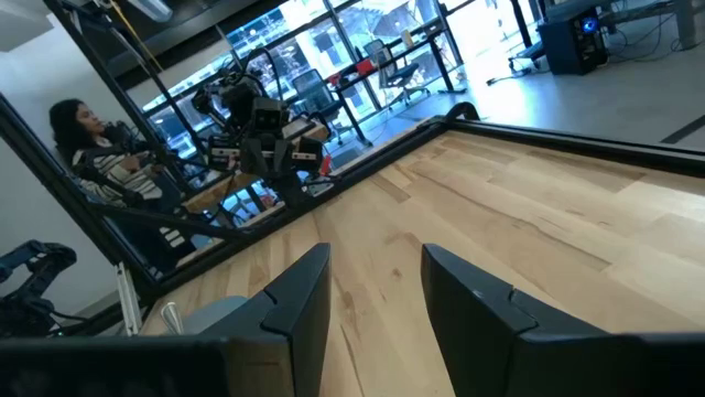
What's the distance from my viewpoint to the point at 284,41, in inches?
164.9 inches.
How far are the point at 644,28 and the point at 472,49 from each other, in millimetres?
1738 millimetres.
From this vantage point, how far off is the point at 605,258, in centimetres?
31.4 centimetres.
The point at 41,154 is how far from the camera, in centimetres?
66.5 centimetres.
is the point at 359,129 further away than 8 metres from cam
Nope.
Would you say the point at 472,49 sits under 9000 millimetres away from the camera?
Yep.
